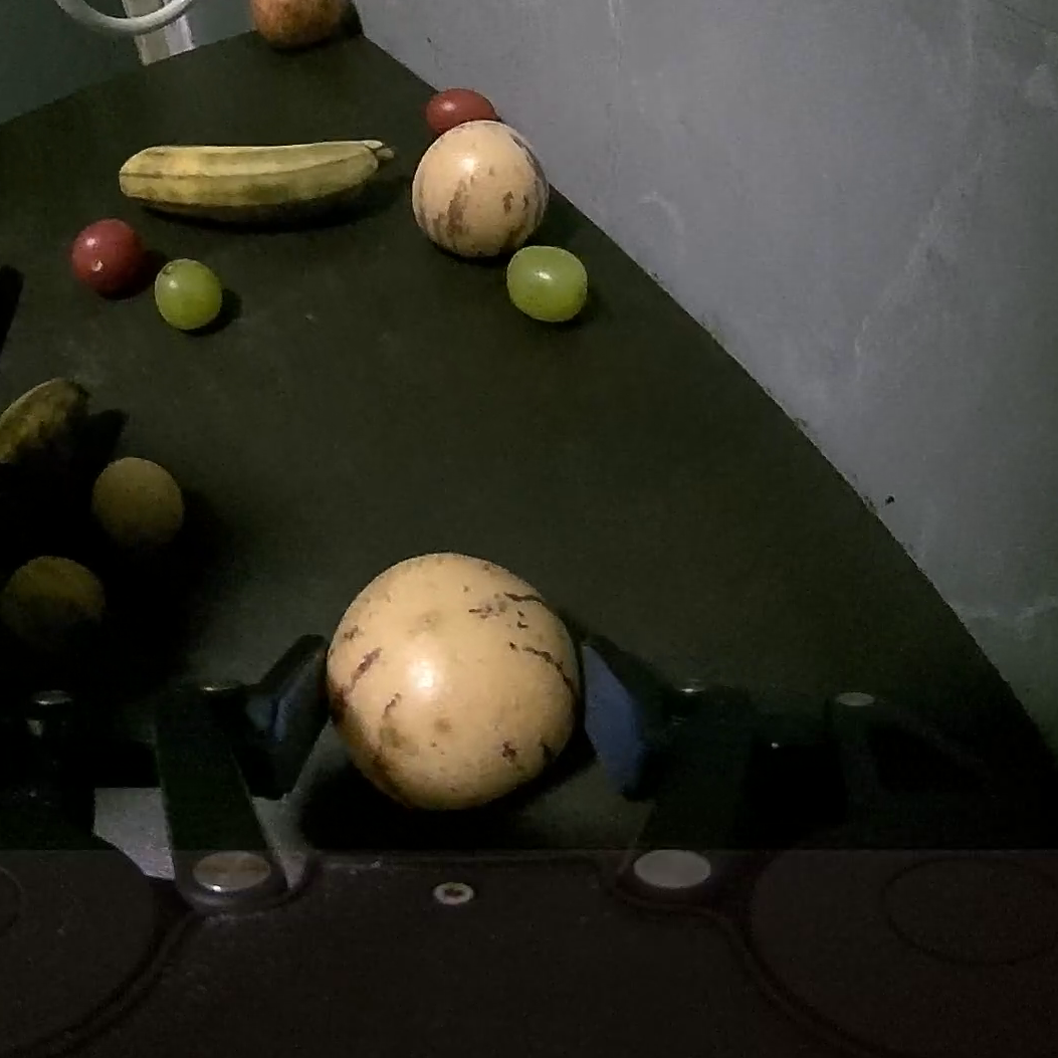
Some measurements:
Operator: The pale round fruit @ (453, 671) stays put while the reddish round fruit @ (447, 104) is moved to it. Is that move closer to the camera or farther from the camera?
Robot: closer
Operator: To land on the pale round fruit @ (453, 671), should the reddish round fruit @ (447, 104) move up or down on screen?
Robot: down
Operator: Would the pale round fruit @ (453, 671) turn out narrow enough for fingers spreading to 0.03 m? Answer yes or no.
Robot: no
